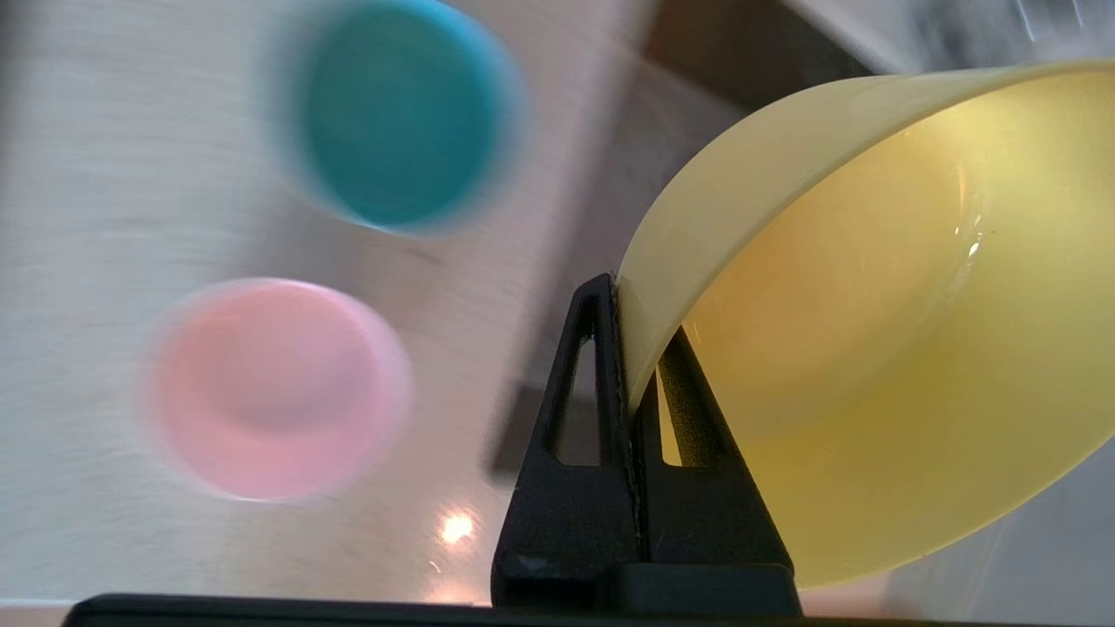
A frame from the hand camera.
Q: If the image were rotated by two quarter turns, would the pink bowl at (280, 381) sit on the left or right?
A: Right.
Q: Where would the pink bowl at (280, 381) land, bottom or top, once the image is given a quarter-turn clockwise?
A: Top.
